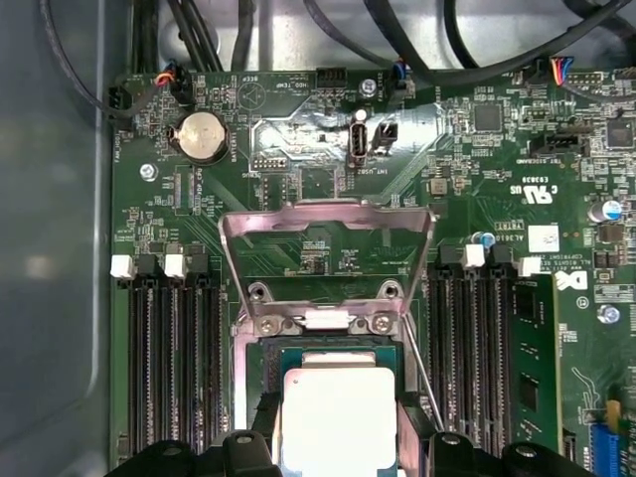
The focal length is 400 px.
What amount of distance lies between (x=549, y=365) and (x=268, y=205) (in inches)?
4.83

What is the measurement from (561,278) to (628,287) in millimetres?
29

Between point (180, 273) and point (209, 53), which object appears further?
point (209, 53)

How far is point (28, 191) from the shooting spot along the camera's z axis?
0.405ft

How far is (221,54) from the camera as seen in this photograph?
0.189 meters

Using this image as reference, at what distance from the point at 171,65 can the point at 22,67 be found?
4.9 centimetres

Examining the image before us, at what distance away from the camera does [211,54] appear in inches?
7.21

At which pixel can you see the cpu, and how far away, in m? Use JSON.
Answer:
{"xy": [338, 397], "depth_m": 0.146}

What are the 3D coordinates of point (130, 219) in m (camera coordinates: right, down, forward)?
(-0.080, -0.011, 0.169)

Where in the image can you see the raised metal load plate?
(328, 213)

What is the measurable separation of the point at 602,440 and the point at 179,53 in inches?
9.96

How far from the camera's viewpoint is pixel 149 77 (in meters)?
0.172

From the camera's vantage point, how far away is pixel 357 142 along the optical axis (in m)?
0.160

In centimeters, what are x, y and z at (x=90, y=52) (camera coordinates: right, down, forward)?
(-9.2, -7.8, 15.8)

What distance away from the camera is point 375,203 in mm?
171

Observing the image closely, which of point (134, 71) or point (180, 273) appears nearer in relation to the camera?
point (180, 273)

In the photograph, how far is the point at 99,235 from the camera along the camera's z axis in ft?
0.533

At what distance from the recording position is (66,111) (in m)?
0.143
